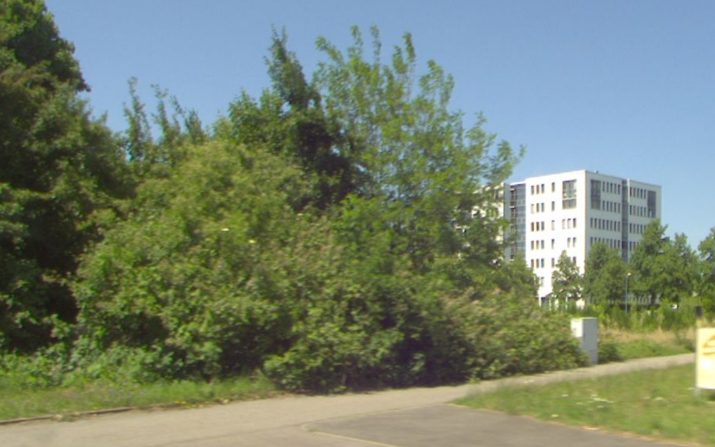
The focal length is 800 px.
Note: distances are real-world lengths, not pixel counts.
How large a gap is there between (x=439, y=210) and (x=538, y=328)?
12.9 feet

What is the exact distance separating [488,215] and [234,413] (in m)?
10.4

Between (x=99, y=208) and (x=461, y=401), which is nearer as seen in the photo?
(x=461, y=401)

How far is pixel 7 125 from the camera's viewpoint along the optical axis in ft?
60.6

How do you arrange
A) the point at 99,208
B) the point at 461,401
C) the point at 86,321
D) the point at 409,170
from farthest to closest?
the point at 409,170 > the point at 99,208 > the point at 86,321 > the point at 461,401

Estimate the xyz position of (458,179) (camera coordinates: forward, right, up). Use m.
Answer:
(20.69, 2.62, 1.07)

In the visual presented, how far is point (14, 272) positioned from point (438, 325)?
28.2 feet

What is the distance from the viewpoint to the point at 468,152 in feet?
68.3

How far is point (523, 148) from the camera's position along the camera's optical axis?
2156cm

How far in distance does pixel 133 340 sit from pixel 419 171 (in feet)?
24.3

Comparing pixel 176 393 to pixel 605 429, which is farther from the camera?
pixel 176 393

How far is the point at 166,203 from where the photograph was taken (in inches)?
732

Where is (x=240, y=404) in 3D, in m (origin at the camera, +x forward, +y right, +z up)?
(12.56, -1.81, -2.73)

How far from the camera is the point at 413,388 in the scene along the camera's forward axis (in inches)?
584

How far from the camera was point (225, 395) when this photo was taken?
1297cm

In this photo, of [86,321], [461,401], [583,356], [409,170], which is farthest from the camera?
[409,170]

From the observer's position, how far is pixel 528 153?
21.5 metres

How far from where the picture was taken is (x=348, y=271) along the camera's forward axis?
1593cm

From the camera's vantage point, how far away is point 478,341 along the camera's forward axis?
1676 centimetres

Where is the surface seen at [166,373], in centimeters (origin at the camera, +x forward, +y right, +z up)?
(1512, -352, -270)

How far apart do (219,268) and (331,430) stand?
17.3ft

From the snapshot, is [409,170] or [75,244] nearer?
[75,244]

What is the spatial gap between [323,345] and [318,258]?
2.19 m
